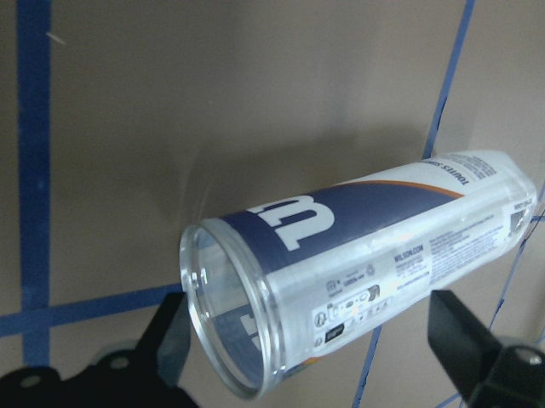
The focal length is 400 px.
Prompt: Quick sanity check: the surface at column 128, row 16 more than 0.08 metres out from the camera? Yes or no?
Response: Yes.

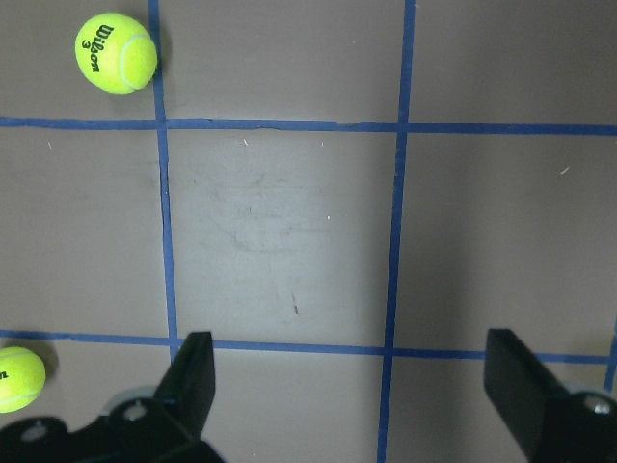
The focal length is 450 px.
Prompt: Quick sanity check: the surface at column 453, row 32 more than 0.8 metres out from the camera? Yes or no?
Response: No.

